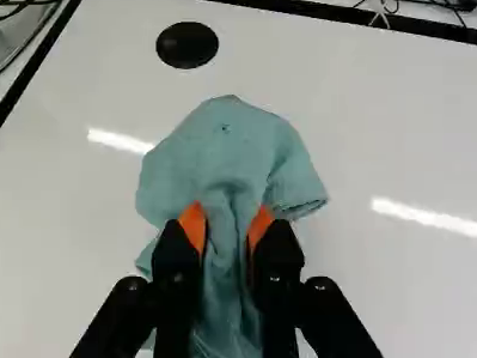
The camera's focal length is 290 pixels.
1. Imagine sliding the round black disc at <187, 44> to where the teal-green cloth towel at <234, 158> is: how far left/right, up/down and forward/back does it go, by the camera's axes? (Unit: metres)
right 0.056, down 0.163 and back 0.261
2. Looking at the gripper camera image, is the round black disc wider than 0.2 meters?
nope
